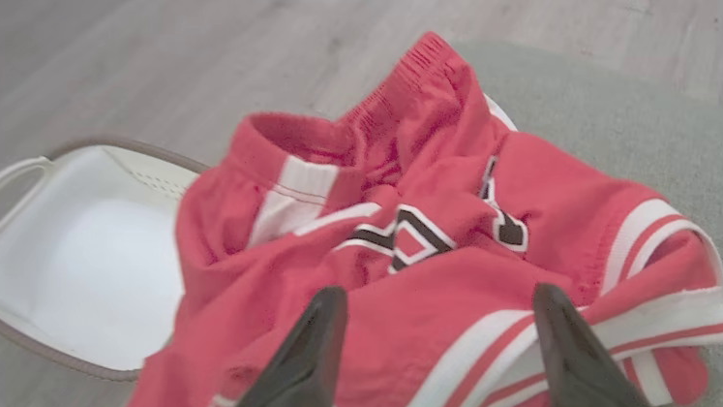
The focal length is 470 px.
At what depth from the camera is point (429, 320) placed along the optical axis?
5.19 inches

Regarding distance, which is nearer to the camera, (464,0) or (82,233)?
(82,233)

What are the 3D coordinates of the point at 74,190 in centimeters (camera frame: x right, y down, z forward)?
(-36.1, -1.4, 66.4)

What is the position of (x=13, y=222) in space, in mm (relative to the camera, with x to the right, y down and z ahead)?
(-425, 26, 643)

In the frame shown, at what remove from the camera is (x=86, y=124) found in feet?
2.917

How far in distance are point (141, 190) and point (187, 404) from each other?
1.772 feet

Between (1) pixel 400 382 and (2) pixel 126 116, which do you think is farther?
(2) pixel 126 116

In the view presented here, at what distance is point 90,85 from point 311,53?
15.49 inches

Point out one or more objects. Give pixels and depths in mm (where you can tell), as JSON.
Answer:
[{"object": "basket", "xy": [60, 279]}, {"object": "red clothes", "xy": [556, 203], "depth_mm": 157}, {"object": "floor", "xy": [109, 9], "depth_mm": 1063}, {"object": "garment", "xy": [593, 220], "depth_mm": 156}]

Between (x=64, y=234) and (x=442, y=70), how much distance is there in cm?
58.5

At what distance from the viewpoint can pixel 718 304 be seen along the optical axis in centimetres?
14.6

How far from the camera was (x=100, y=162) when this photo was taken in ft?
2.163

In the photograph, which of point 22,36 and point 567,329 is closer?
point 567,329

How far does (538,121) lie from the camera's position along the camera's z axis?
0.974 feet

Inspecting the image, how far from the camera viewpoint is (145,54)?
3.204 ft

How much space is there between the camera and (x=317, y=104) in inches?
34.05

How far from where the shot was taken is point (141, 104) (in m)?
0.906

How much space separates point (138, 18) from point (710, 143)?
105.2 cm
